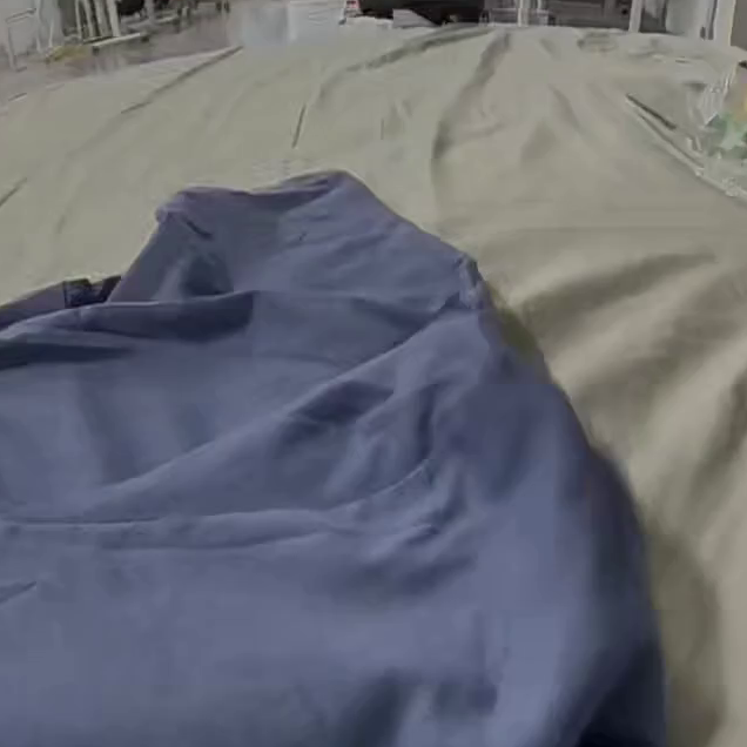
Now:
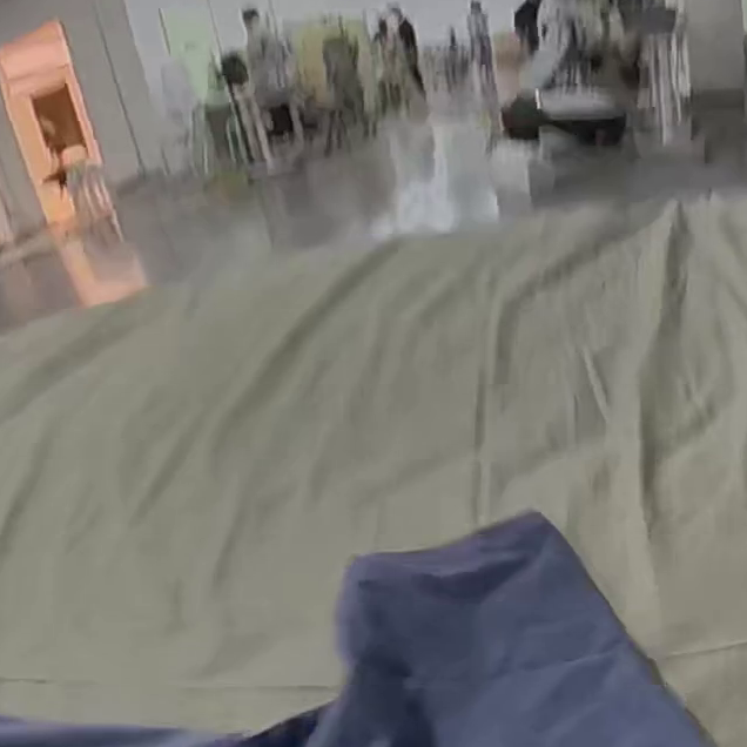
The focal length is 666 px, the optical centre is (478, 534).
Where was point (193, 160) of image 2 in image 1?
[38, 35]
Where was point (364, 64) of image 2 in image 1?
out of view
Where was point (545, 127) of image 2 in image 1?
[400, 7]
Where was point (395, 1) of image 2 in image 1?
out of view
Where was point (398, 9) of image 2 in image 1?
out of view
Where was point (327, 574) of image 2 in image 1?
[152, 216]
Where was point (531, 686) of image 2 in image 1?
[319, 243]
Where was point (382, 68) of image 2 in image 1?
out of view
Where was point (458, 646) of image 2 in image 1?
[260, 224]
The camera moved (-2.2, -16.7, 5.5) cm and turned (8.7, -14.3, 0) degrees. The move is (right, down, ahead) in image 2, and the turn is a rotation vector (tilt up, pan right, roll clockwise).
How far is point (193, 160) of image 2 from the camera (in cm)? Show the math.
In image 1: (38, 35)
Lens distortion: too large to triangulate
Depth by eye ≈ 575.1 cm
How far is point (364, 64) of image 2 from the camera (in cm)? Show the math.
In image 1: out of view, so can't triangulate
Depth by eye ≈ 520.9 cm
